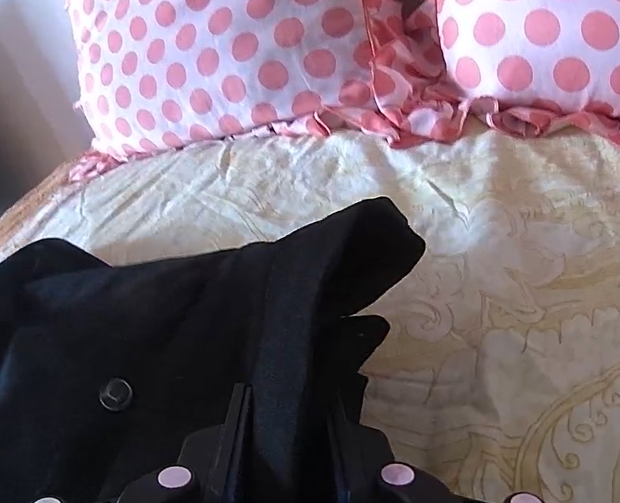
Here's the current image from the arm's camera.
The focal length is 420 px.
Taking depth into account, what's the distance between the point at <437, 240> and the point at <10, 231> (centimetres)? ~57.1 cm.
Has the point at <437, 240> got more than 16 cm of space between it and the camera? Yes.
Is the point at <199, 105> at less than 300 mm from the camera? No.
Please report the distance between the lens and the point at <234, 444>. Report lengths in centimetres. ~8.6 cm.
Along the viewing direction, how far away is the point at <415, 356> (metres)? ~0.165 m.
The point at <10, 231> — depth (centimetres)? ~50.2 cm.
